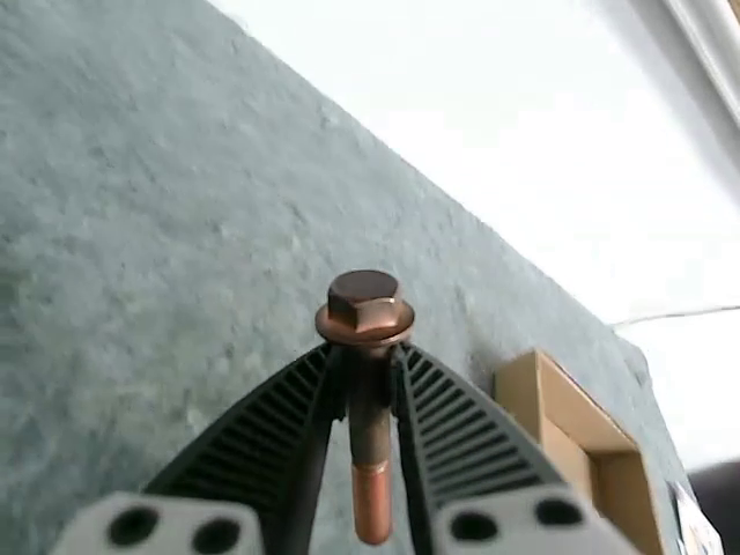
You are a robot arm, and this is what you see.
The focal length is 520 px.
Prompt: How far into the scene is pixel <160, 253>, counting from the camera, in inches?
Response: approximately 10 inches

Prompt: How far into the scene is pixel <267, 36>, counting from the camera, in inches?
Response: approximately 16 inches

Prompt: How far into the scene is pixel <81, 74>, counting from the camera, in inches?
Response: approximately 11 inches

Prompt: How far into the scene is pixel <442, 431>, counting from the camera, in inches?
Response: approximately 4 inches

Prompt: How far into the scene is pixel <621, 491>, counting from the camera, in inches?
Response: approximately 16 inches

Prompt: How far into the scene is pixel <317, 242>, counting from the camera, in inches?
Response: approximately 14 inches

